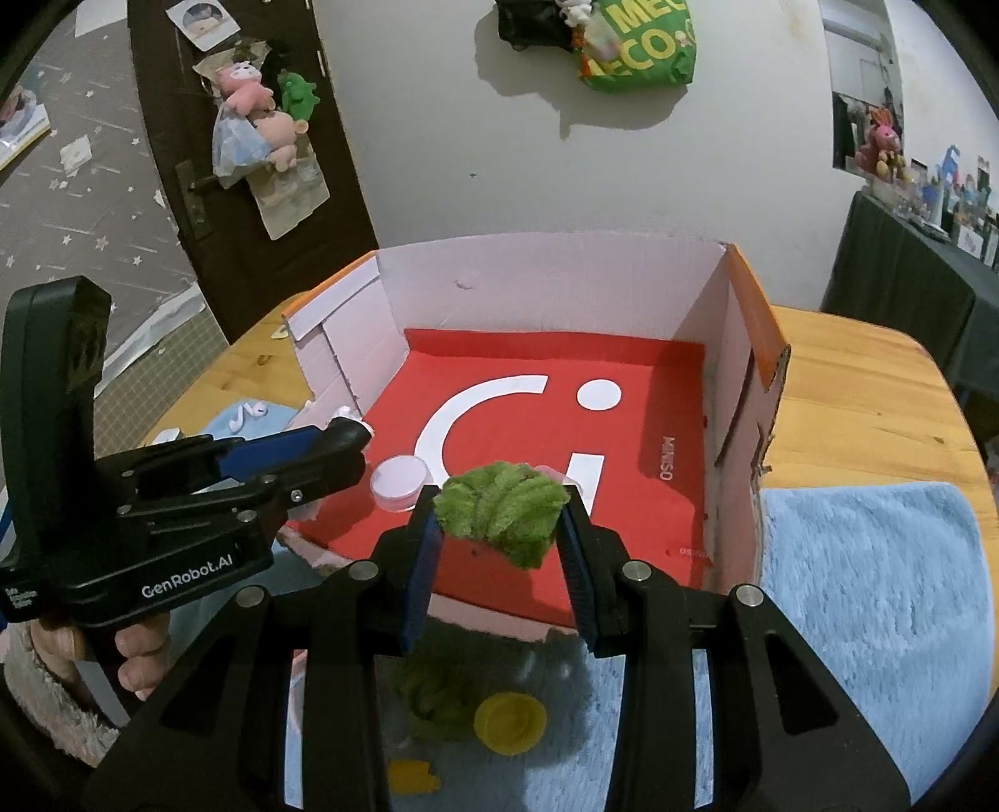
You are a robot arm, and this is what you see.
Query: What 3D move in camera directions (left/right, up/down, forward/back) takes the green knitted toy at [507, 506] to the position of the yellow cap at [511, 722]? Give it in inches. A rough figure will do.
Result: right by 0, down by 4, forward by 1
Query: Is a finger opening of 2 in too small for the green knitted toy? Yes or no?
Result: no
